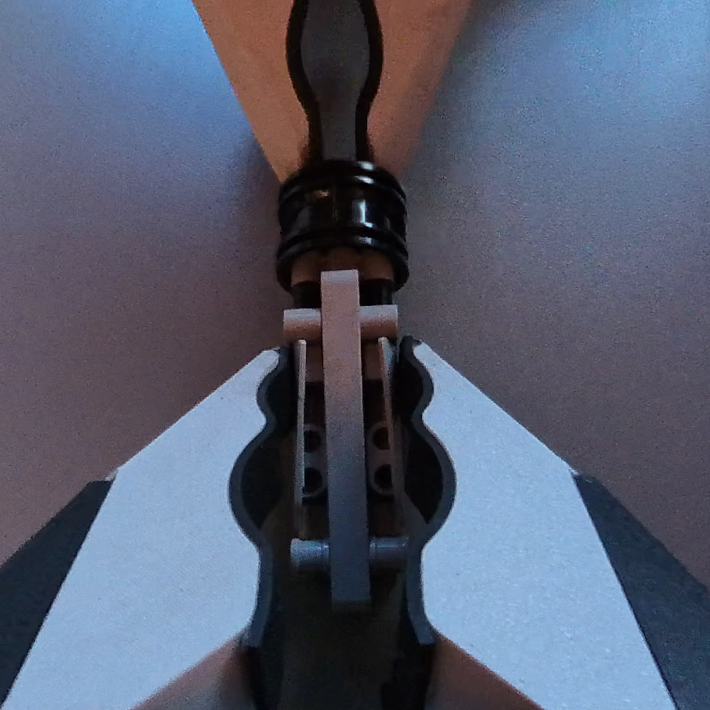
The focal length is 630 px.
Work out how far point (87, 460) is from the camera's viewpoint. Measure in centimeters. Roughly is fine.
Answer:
15 centimeters
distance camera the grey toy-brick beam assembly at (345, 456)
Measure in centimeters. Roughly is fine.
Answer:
13 centimeters
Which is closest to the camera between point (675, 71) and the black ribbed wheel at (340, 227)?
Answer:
the black ribbed wheel at (340, 227)
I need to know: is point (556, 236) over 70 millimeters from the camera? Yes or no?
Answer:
yes
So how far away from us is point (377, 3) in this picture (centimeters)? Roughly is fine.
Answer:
13 centimeters
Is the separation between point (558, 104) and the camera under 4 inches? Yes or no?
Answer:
no
